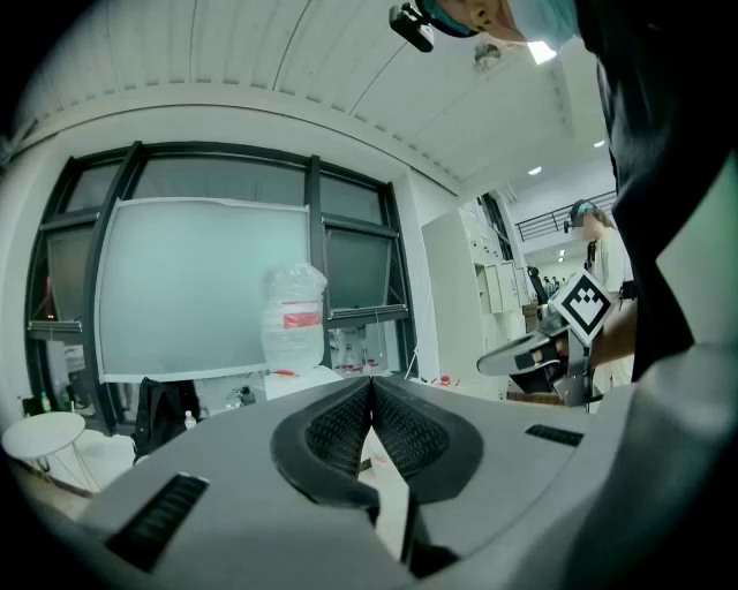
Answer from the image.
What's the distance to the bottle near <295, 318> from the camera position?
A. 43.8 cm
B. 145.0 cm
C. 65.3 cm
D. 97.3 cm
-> C
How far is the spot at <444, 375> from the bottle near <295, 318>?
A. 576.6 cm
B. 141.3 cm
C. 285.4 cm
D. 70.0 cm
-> B
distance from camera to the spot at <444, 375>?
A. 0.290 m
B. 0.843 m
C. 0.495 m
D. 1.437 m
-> D
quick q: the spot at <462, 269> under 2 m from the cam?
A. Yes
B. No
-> A
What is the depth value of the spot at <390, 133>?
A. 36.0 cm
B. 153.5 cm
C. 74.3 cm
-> B
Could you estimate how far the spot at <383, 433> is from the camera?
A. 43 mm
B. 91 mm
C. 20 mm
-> B
